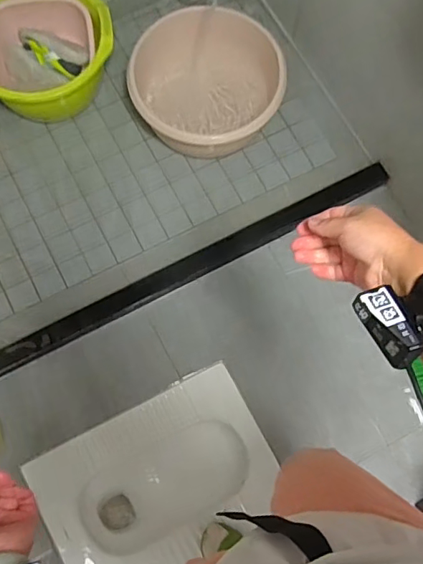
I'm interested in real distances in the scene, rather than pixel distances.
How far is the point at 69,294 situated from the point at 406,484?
3.277 ft

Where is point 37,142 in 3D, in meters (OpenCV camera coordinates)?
(-0.510, -0.394, 1.552)

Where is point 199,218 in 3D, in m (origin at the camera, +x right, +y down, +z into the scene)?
(-0.035, -0.168, 1.473)

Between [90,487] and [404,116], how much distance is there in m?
1.248

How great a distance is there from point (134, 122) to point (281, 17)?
558 millimetres

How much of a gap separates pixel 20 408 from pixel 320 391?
0.790m

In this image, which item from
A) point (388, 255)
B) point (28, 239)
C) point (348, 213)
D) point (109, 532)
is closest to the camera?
point (388, 255)

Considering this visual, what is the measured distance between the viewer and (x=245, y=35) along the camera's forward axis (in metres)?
1.570

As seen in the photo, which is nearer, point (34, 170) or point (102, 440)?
point (102, 440)

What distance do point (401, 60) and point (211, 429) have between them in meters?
1.003

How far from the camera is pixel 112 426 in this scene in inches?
51.08

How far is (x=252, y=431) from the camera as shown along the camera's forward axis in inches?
50.49

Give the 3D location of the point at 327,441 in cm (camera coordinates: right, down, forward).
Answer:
(29.8, 41.1, 125.4)

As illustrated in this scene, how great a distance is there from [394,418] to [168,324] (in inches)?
24.77

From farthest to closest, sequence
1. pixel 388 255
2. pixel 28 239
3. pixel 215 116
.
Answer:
pixel 215 116, pixel 28 239, pixel 388 255

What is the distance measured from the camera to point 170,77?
5.200 feet

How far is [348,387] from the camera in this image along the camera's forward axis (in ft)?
4.165

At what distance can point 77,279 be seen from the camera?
1399mm

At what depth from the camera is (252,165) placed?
155.3 centimetres

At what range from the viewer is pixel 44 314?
1.367m

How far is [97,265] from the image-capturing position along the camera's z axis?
1408 millimetres

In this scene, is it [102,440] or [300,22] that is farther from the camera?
[300,22]

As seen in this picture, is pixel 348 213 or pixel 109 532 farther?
pixel 109 532
